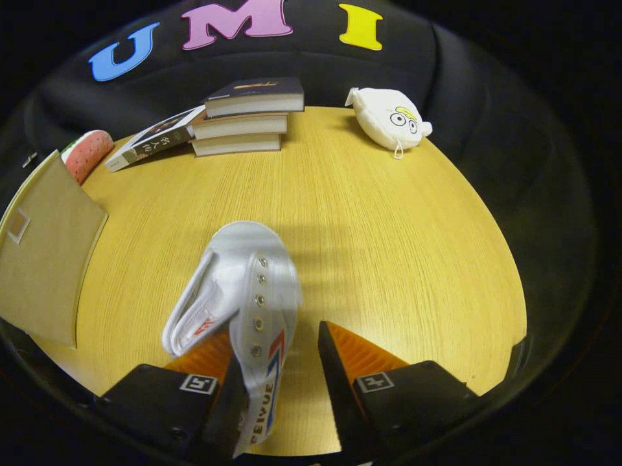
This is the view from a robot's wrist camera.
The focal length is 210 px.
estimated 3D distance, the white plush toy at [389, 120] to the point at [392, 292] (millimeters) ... 331
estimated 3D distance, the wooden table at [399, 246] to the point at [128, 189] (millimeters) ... 469
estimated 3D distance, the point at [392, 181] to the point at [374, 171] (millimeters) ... 36
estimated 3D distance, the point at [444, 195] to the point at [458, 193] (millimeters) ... 41
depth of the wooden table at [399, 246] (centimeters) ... 24
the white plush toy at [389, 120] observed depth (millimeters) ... 316
